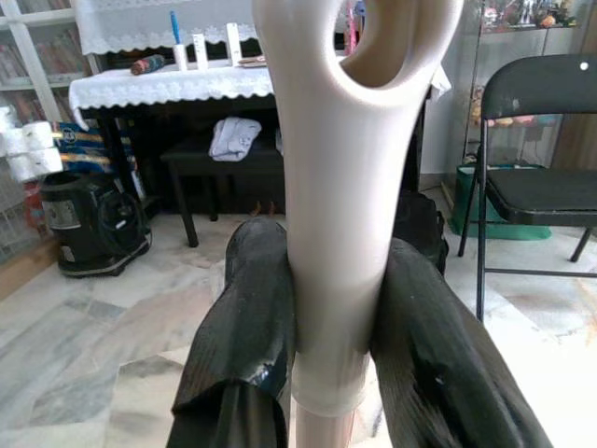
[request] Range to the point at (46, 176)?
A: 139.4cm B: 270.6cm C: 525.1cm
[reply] A
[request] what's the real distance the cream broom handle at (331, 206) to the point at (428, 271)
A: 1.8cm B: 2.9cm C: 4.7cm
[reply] B
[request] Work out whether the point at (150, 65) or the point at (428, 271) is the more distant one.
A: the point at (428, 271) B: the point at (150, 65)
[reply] B
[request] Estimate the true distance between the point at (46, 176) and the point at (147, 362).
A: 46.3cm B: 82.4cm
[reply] B
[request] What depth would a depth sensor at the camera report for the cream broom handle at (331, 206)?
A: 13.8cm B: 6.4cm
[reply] B
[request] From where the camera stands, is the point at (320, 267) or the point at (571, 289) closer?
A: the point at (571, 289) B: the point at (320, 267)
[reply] B
